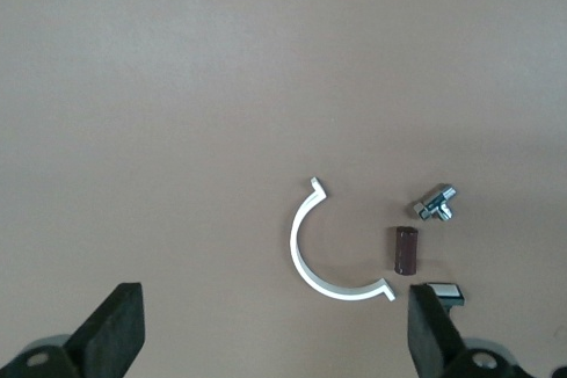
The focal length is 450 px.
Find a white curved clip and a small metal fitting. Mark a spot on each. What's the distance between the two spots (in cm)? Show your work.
White curved clip: at (382, 286), depth ~ 62.1 cm
Small metal fitting: at (433, 205), depth ~ 60.5 cm
Difference in the image plane ~ 13.2 cm
Depth difference = 62.1 - 60.5 = 1.6 cm
Distance = sqrt(difference in the image plane**2 + depth difference**2) = sqrt(13.2**2 + 1.6**2) = 13.3 cm
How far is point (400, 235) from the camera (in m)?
0.611
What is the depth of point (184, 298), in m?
0.658
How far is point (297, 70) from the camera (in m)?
0.608
